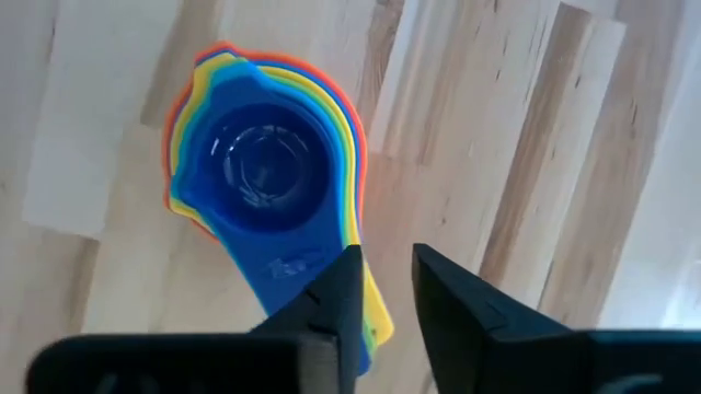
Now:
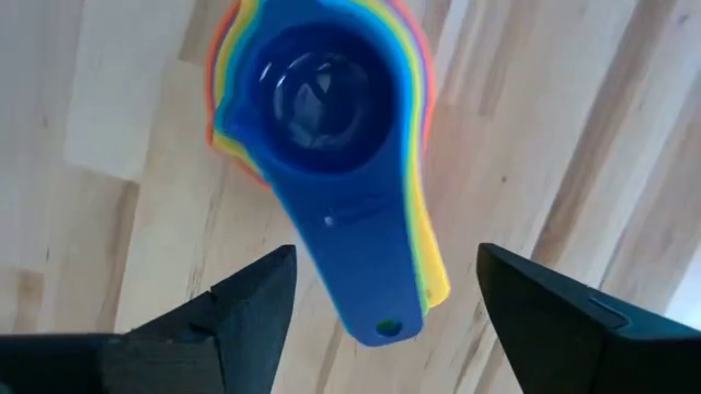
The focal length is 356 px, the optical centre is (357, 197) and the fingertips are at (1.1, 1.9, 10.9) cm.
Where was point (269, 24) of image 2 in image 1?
[218, 106]
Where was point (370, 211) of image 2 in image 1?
[312, 263]
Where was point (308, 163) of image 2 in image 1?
[256, 222]
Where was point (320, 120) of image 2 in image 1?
[265, 185]
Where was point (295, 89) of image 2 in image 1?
[242, 158]
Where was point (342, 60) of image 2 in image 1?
[284, 133]
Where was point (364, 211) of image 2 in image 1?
[306, 262]
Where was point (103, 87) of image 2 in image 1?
[63, 150]
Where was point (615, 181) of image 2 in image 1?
[540, 216]
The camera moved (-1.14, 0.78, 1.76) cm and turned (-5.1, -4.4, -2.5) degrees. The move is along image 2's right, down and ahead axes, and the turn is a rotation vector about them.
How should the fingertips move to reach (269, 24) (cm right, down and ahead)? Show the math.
Match in image 1: (218, 106)
Lens distortion: small
With the camera's turn undone = (218, 106) rotated by (5.1, 4.4, 2.5) degrees = (250, 69)
Disparity in y = 69 - 24 = 45 px
Pixels from centre = 69 - 197 = -128 px
Depth = (focal length * move down - pixels from centre * move ahead) / disparity = (356 * 0.78 - (-128) * 1.76) / 45 = (277.68 - (-225.28)) / 45 = 502.96 / 45 = 11.2 cm
Right of the camera = (x - centre x) * depth / focal length = (269 - 357) * 11.2 / 356 = -2.8 cm
Down from the camera = (y - centre y) * depth / focal length = (24 - 197) * 11.2 / 356 = -5.4 cm
From the fingertips = (right, down, depth) - fingertips = (-2.8, -5.4, 11.2) - (1.1, 1.9, 10.9) = (-3.9, -7.3, 0.3) cm
Between the fingers? no
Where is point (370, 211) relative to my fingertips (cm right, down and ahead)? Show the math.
Match in image 1: (312, 263)
Lens distortion: small
With the camera's turn undone = (312, 263) rotated by (5.1, 4.4, 2.5) degrees = (338, 229)
Disparity in x = 338 - 370 = -32 px
Pixels from centre = 338 - 357 = -19 px
Depth = (focal length * move right - pixels from centre * move ahead) / disparity = (356 * (-1.14) - (-19) * 1.76) / (-32) = (-405.84 - (-33.44)) / (-32) = -372.4 / (-32) = 11.6 cm
Right of the camera = (x - centre x) * depth / focal length = (370 - 357) * 11.6 / 356 = 0.4 cm
Down from the camera = (y - centre y) * depth / focal length = (211 - 197) * 11.6 / 356 = 0.5 cm
From the fingertips = (right, down, depth) - fingertips = (0.4, 0.5, 11.6) - (1.1, 1.9, 10.9) = (-0.7, -1.4, 0.7) cm
Between the fingers? maybe
